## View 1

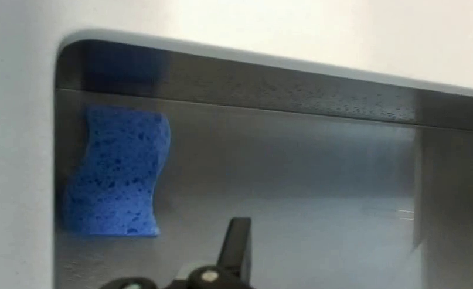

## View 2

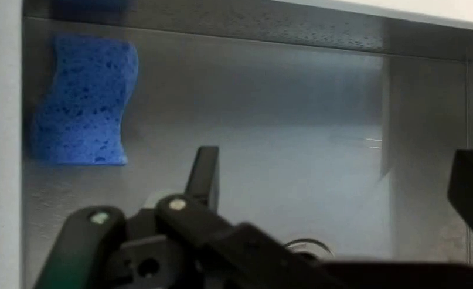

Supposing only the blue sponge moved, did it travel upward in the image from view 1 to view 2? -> Yes
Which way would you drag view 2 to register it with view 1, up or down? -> Down
